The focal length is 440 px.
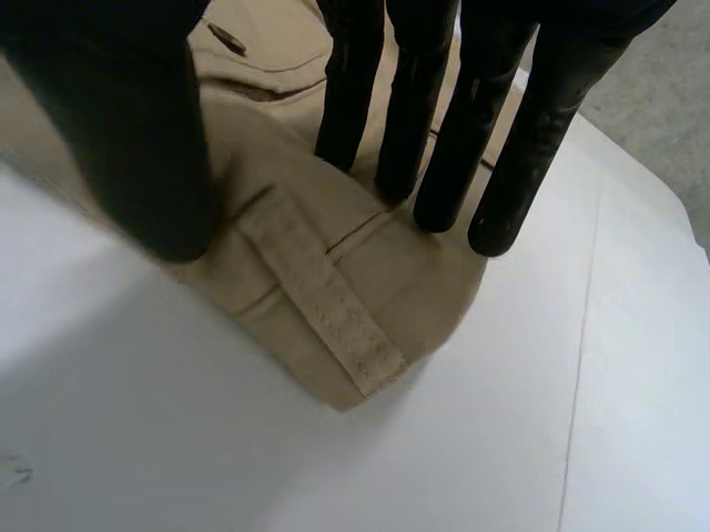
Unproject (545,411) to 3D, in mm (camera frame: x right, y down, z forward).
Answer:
(74, 57, 166)

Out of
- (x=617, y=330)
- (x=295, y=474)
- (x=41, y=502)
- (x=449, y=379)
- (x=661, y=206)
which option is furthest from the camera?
(x=661, y=206)

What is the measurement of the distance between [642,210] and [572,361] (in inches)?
11.54

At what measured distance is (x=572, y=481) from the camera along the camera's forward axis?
0.152 m

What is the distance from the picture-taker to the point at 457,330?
169 mm

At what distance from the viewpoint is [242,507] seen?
0.097m

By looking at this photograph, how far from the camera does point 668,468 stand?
0.594 feet

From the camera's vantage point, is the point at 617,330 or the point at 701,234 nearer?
the point at 617,330

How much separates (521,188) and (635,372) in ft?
0.513

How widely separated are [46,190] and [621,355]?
25.1 centimetres

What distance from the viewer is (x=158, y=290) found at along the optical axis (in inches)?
4.68

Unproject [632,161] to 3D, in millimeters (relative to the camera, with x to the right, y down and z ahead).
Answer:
(358, -129, 550)

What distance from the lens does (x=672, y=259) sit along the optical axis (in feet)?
1.172

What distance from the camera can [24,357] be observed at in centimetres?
9.4

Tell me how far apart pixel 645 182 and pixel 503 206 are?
19.39 inches

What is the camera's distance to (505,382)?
164 millimetres

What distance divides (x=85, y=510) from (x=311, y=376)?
5.8 centimetres

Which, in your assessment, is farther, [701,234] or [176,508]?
[701,234]

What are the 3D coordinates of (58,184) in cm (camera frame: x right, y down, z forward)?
(-8.3, -2.2, 12.2)

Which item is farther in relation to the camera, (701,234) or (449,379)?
(701,234)

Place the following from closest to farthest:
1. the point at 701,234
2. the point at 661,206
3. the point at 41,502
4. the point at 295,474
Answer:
the point at 41,502 → the point at 295,474 → the point at 661,206 → the point at 701,234

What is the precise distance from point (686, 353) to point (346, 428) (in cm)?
24.0

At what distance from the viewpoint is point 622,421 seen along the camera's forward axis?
0.609 ft
